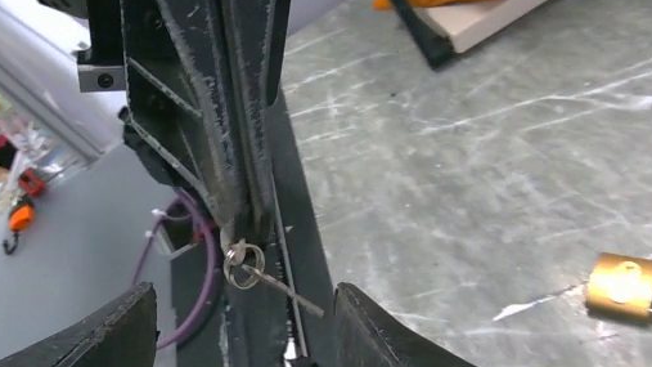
[request] Measure the gap from the fingertips to the brass padlock. Report lengths in mm.
[reply] 252
